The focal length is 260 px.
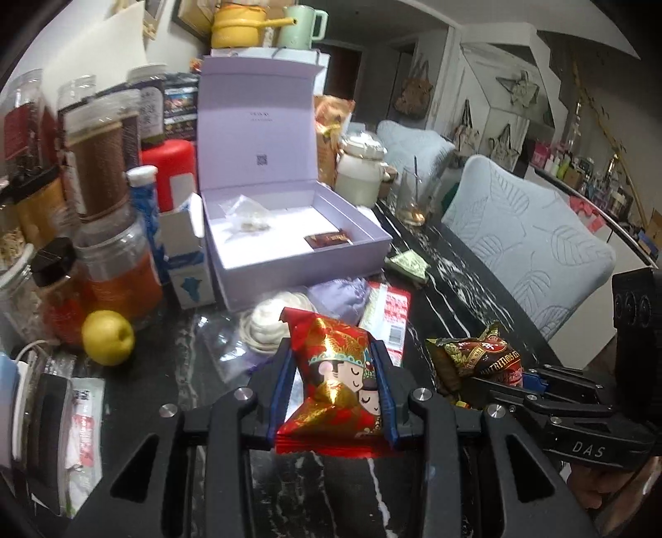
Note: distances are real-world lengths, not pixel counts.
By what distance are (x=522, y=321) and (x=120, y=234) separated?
0.548 meters

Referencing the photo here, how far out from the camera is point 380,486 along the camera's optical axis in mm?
149

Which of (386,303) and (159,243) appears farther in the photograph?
(386,303)

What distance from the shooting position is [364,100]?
3.010 meters

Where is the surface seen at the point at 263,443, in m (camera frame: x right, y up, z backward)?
(-0.019, -0.048, -0.062)

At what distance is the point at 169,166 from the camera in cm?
24.4

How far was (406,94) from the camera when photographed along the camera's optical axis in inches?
72.20

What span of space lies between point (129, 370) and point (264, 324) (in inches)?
5.92

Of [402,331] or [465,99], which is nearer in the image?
[402,331]

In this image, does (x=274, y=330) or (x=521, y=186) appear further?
(x=521, y=186)

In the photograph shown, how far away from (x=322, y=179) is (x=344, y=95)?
3720 millimetres

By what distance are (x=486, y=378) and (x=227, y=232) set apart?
0.385 m

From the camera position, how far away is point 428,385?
230 mm

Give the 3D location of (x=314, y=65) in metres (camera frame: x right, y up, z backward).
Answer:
(-0.028, 0.390, -0.340)

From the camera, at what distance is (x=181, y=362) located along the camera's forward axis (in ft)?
0.668

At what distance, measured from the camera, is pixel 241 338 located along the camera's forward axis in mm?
229

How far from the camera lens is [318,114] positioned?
1.497 ft
